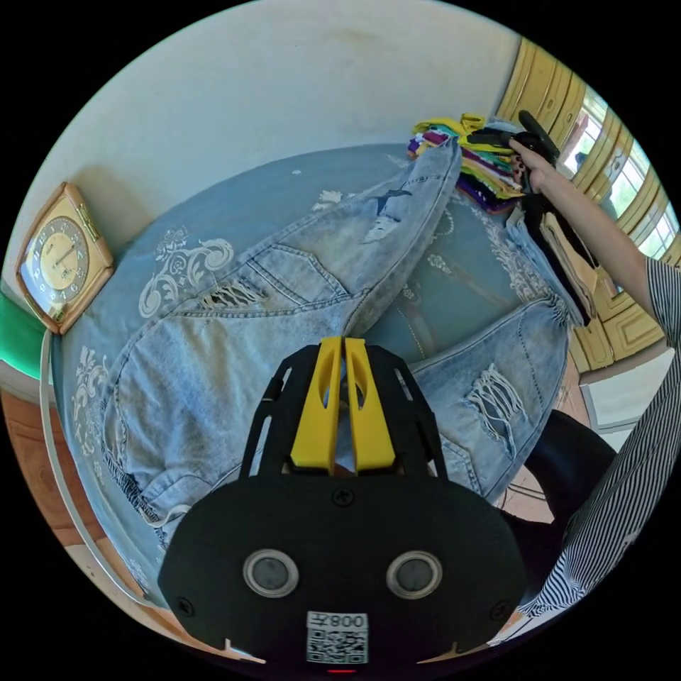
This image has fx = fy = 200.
[INFO] the spot at x=211, y=368 camera depth: 302 mm.
[INFO] the spot at x=300, y=323 camera distance: 346 mm.
[INFO] lens-to-spot at x=486, y=487 distance: 259 mm.
[INFO] the spot at x=196, y=265 distance to camera: 373 mm.
[INFO] the spot at x=194, y=225 depth from viewpoint: 409 mm.
[INFO] the spot at x=434, y=396 depth value: 316 mm.
[INFO] the spot at x=493, y=398 distance to camera: 316 mm.
[INFO] the spot at x=434, y=396 → the spot at x=300, y=323 length: 267 mm.
